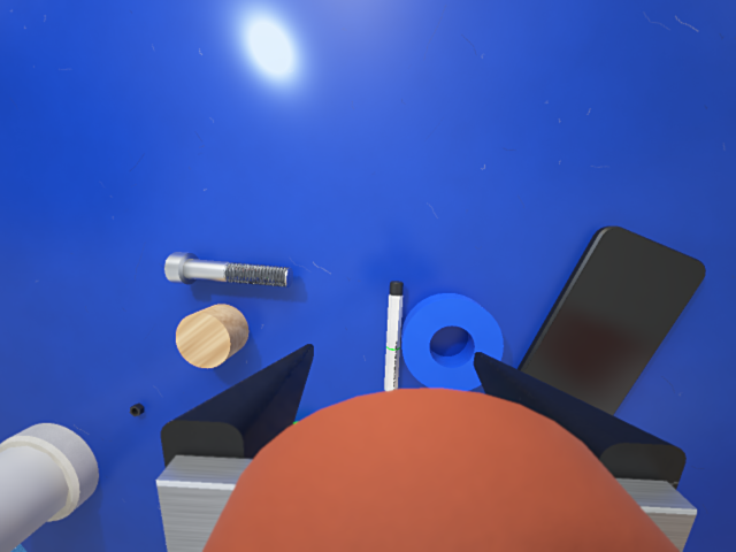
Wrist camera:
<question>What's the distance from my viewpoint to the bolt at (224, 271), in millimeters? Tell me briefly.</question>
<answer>Depth: 213 mm.</answer>
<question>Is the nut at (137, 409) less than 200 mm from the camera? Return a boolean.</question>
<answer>False</answer>
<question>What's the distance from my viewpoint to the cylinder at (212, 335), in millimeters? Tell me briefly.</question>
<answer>Depth: 213 mm.</answer>
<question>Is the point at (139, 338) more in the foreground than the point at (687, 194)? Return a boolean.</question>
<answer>False</answer>
